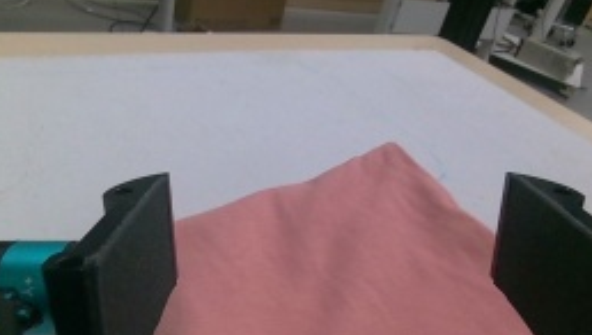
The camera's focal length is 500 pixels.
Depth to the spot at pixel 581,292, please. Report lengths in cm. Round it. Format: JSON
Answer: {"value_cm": 8}
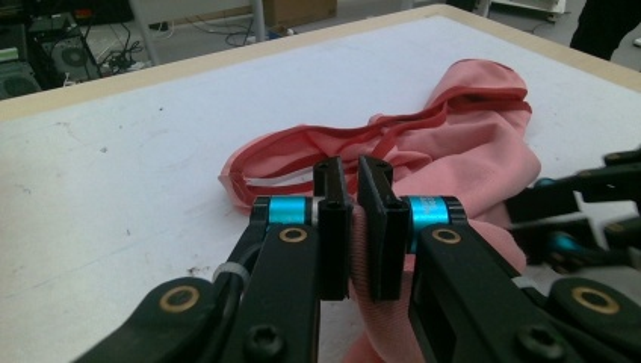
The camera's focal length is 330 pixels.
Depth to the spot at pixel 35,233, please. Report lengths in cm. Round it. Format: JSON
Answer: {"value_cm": 22}
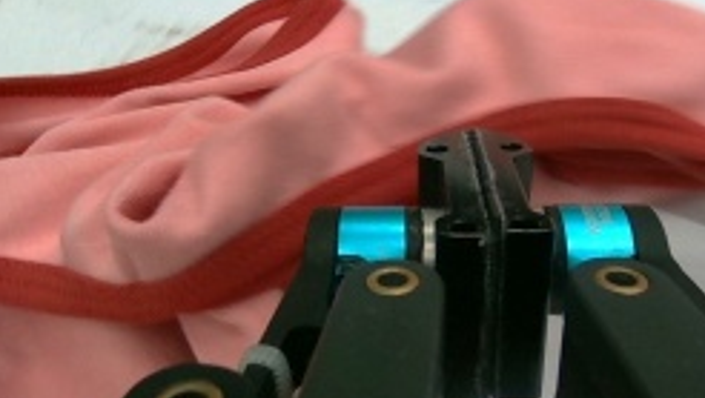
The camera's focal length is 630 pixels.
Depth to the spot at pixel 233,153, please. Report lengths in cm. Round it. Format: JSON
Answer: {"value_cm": 15}
